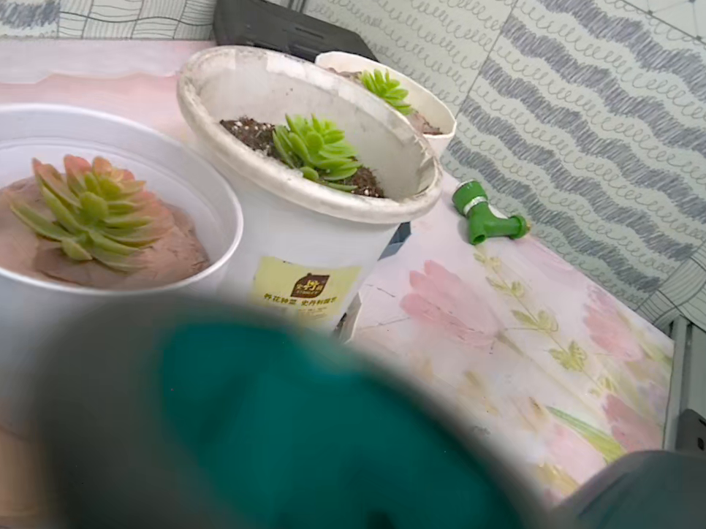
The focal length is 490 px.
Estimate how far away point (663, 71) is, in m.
0.585
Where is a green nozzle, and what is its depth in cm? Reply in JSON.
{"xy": [487, 223], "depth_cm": 58.5}
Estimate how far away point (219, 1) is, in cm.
69.0
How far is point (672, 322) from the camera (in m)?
0.660
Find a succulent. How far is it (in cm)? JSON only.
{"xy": [112, 217], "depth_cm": 21.6}
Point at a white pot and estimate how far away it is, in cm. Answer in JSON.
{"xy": [0, 312], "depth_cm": 17.2}
